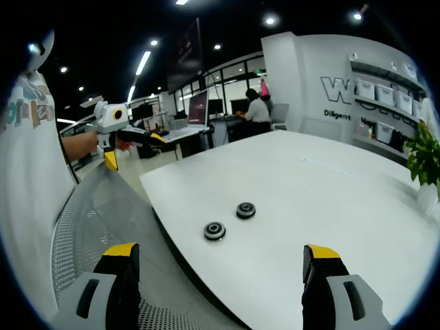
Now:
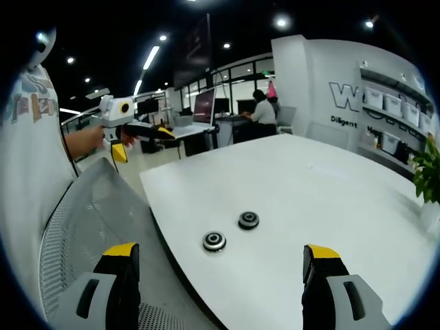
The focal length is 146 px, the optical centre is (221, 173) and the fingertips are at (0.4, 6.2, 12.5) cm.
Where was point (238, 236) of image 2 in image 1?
[237, 226]
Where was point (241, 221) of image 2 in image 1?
[239, 211]
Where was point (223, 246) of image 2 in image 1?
[223, 234]
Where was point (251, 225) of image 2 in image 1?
[248, 215]
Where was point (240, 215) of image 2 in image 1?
[238, 206]
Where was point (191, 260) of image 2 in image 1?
[194, 250]
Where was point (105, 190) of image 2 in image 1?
[106, 195]
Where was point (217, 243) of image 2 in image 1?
[217, 232]
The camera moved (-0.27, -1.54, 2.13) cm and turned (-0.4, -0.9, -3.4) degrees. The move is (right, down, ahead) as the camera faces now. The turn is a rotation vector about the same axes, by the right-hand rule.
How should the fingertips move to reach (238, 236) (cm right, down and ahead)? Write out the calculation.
In image 1: (237, 226)
Lens distortion: too large to triangulate
Depth by eye ≈ 27.3 cm
Right of the camera ≈ 3.4 cm
Down from the camera ≈ 12.7 cm
Offset = (right, down, depth) - fingertips = (3.4, 12.7, 27.3) - (0.4, 6.2, 12.5) = (3.0, 6.5, 14.8) cm
Between the fingers? no
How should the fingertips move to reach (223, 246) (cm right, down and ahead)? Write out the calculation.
In image 1: (223, 234)
Lens distortion: too large to triangulate
Depth by eye ≈ 24.0 cm
Right of the camera ≈ 0.2 cm
Down from the camera ≈ 13.0 cm
Offset = (right, down, depth) - fingertips = (0.2, 13.0, 24.0) - (0.4, 6.2, 12.5) = (-0.2, 6.8, 11.5) cm
Between the fingers? no
